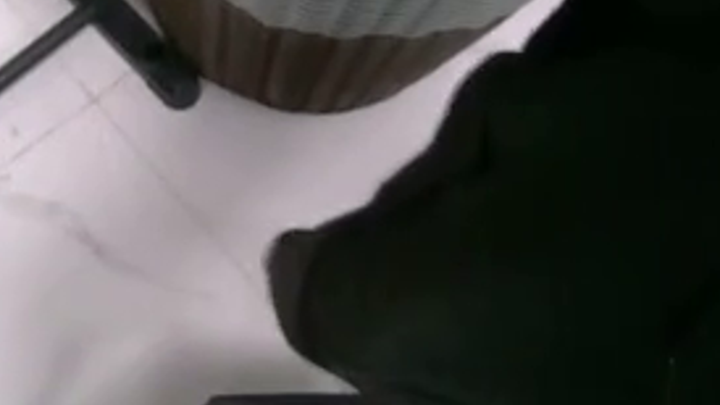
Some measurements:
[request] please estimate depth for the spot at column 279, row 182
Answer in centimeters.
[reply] Somewhere near 83.4 centimeters.
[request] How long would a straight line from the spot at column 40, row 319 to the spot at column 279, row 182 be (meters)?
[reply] Somewhere around 0.260 meters.
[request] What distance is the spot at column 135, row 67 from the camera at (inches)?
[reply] That's 32.5 inches.
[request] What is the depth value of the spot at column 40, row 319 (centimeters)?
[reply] Estimated at 74.9 centimeters.
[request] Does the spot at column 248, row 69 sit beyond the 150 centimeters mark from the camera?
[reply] no
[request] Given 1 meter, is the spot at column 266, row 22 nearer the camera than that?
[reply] yes
